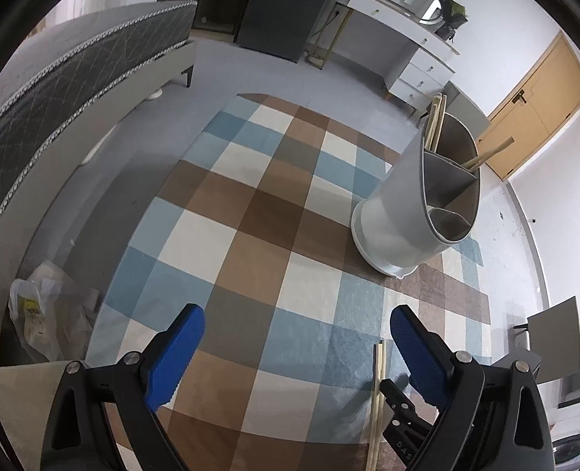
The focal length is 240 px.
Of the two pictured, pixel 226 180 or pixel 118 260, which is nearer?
pixel 226 180

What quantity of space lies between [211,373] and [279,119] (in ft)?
1.23

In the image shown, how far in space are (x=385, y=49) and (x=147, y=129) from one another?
199.8cm

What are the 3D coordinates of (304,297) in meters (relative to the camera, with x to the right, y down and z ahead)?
(0.014, 0.063, 0.238)

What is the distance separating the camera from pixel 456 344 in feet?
0.89

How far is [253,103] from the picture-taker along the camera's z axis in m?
0.38

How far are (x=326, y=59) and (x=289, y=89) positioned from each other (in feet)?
2.47

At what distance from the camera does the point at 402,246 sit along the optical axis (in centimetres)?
22.9

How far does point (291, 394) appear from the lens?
0.19 metres

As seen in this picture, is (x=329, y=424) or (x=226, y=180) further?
(x=226, y=180)

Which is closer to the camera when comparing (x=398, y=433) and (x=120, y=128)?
(x=398, y=433)

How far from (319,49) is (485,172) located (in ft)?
6.78

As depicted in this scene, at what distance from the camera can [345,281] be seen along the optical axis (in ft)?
0.86

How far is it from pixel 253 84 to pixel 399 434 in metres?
1.36

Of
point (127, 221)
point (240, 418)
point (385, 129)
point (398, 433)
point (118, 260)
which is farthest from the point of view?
point (385, 129)

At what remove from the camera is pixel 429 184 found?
8.63 inches

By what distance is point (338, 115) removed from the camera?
1150 mm

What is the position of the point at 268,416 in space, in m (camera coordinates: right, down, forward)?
(-0.021, 0.162, 0.169)

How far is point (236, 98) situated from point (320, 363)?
42.1 cm

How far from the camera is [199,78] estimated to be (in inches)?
37.77

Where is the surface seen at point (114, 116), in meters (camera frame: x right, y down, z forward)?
(-0.531, -0.364, 0.507)

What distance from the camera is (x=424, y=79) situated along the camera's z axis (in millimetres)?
1277

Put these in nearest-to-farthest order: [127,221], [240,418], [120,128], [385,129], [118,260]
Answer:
[240,418] → [118,260] → [127,221] → [120,128] → [385,129]
